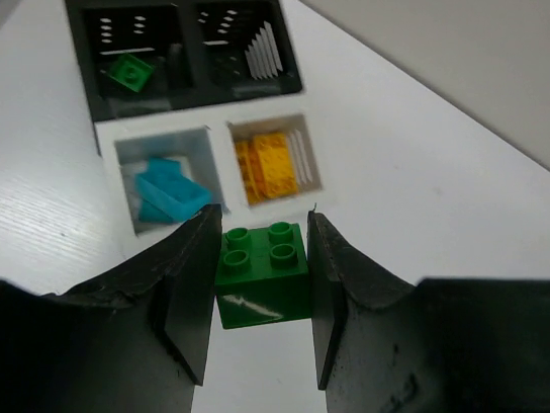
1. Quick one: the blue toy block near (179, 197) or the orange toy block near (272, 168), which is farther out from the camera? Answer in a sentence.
In this photo, of the orange toy block near (272, 168) and the blue toy block near (179, 197), the more distant one is the orange toy block.
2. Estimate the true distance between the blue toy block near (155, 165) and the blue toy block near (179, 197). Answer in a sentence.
The Euclidean distance from the blue toy block near (155, 165) to the blue toy block near (179, 197) measures 46 millimeters.
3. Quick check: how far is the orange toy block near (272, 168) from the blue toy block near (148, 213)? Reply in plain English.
Straight-line distance, the orange toy block near (272, 168) to the blue toy block near (148, 213): 131 millimeters.
